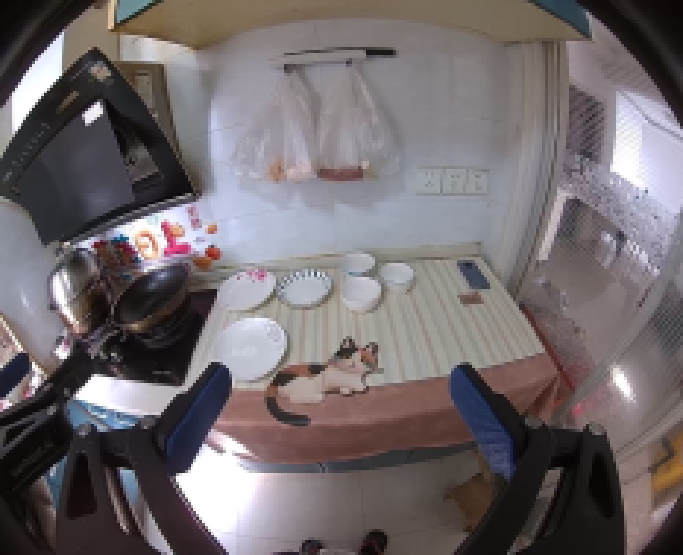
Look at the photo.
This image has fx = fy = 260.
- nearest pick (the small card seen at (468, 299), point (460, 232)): small card seen at (468, 299)
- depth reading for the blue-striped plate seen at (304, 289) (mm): 890
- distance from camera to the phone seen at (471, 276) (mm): 861
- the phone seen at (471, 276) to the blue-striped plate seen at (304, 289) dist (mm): 592
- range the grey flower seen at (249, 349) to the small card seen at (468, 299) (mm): 683
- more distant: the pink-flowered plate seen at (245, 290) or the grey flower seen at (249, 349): pink-flowered plate
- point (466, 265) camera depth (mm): 909
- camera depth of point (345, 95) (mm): 570
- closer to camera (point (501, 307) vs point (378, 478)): point (501, 307)
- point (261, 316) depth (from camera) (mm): 801
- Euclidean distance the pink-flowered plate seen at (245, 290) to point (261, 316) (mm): 162
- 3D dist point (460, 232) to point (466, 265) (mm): 125
